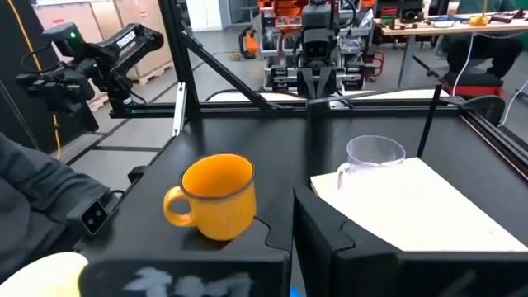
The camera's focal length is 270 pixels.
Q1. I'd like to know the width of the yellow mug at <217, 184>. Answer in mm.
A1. around 127 millimetres

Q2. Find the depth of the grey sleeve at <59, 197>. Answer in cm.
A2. around 73.6 centimetres

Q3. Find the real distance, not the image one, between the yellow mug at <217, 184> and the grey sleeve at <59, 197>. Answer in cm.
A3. around 58.4 centimetres

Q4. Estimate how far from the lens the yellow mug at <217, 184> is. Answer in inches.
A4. around 17.0 inches

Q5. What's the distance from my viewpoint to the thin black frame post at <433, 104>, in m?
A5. around 0.413 metres

